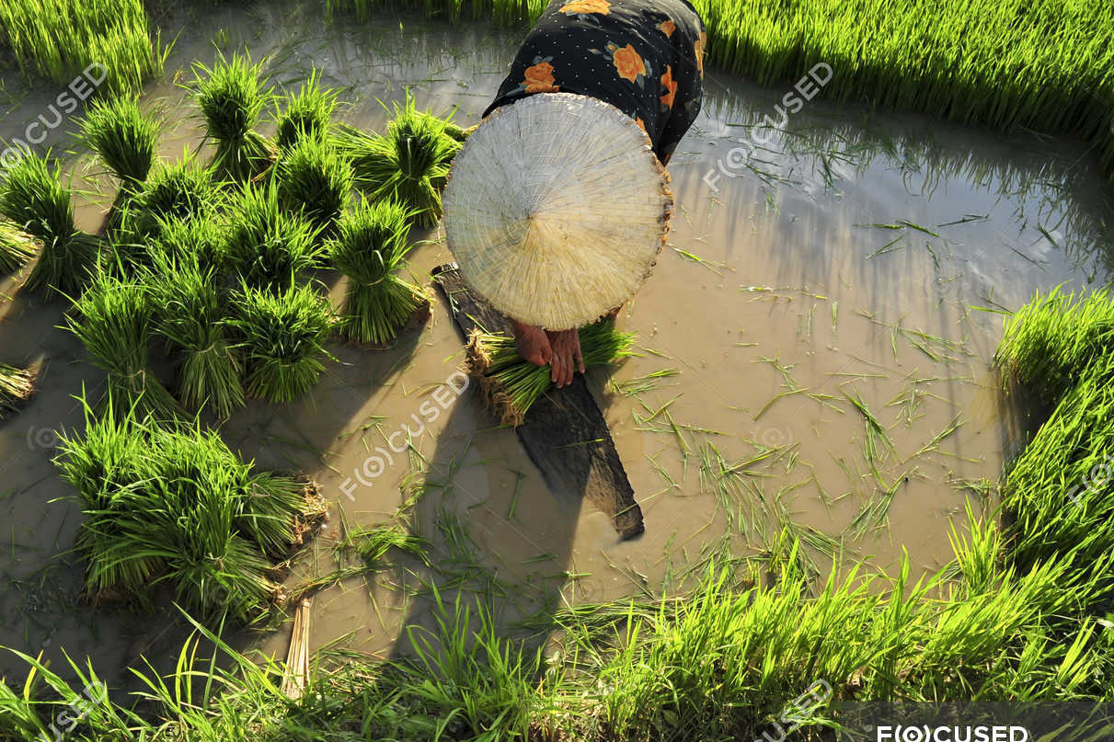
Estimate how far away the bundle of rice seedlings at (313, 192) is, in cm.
292.6
